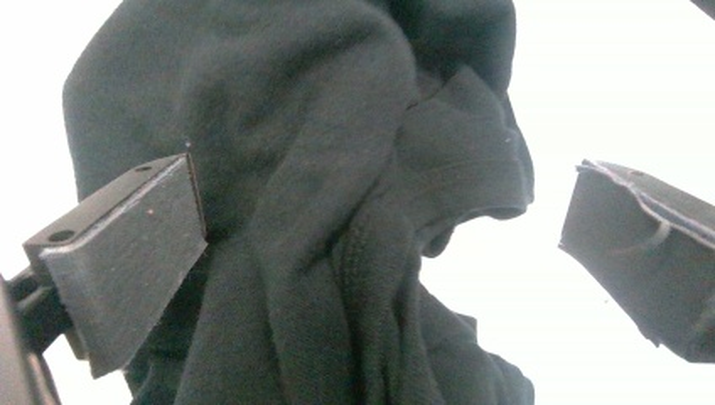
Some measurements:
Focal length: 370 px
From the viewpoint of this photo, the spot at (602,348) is 16.8 centimetres away.
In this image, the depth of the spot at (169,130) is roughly 8.8 centimetres.
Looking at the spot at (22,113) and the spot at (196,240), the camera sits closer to the spot at (196,240).
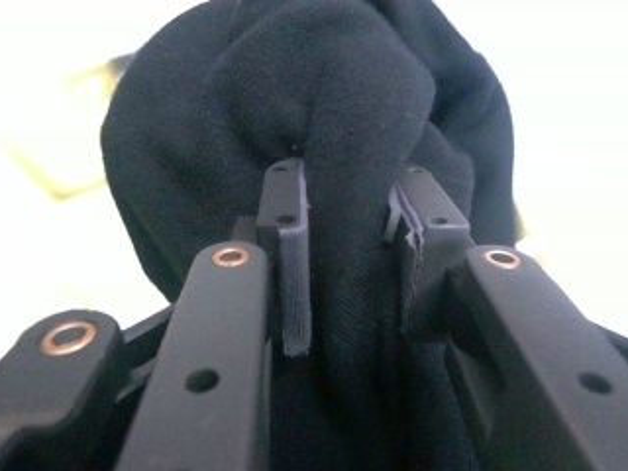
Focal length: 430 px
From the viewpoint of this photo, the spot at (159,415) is 4.9 centimetres away.
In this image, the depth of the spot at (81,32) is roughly 26.0 centimetres.
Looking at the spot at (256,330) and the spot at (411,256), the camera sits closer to the spot at (256,330).
